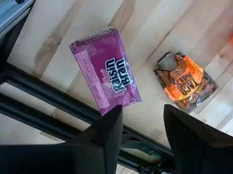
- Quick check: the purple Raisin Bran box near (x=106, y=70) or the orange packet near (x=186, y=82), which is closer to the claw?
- the purple Raisin Bran box
